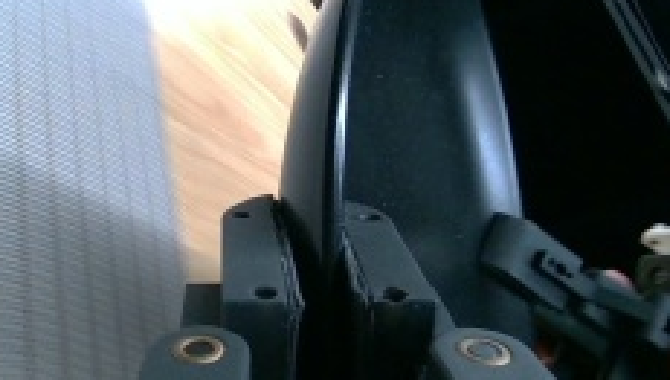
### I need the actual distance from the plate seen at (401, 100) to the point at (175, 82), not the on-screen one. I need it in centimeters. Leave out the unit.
12.9

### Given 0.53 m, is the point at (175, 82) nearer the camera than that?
yes

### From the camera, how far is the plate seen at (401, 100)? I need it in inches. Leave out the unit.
8.6

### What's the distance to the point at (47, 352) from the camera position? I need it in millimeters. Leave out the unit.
166

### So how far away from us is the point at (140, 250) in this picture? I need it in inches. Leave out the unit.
8.9

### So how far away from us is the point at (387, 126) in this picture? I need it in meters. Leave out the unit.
0.209

